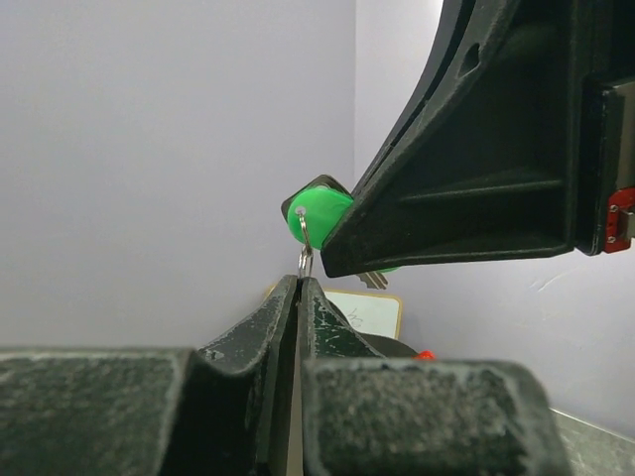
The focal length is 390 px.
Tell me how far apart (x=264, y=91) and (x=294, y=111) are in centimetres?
8.4

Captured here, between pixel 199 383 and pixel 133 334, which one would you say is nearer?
pixel 199 383

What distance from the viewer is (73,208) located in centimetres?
59.2

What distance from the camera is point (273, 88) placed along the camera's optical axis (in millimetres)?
791

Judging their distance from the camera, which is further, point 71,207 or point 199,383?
point 71,207

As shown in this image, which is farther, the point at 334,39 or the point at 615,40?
the point at 334,39

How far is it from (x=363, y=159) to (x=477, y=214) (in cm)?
85.3

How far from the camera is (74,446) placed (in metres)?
0.03

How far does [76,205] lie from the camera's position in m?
0.59

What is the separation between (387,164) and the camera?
12.8 centimetres

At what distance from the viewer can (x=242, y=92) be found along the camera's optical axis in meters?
0.75

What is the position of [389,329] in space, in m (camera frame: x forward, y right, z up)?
(0.770, 0.144, -0.176)

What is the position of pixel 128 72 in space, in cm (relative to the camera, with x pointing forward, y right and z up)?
(60.6, -29.6, 26.5)

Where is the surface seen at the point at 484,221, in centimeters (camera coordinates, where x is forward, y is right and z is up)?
(13.2, 5.7, 0.7)

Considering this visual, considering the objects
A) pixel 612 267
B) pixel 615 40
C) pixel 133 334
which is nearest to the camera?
pixel 615 40

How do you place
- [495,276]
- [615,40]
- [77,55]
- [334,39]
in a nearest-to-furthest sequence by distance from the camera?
1. [615,40]
2. [77,55]
3. [495,276]
4. [334,39]

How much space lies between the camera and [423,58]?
0.80 meters

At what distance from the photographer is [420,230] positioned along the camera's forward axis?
0.441 feet

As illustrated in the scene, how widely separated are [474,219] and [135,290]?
66.6 cm

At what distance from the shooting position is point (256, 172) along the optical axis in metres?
0.80

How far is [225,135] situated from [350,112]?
0.35 meters

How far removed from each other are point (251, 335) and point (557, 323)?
752 millimetres

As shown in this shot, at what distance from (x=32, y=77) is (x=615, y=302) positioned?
36.75 inches
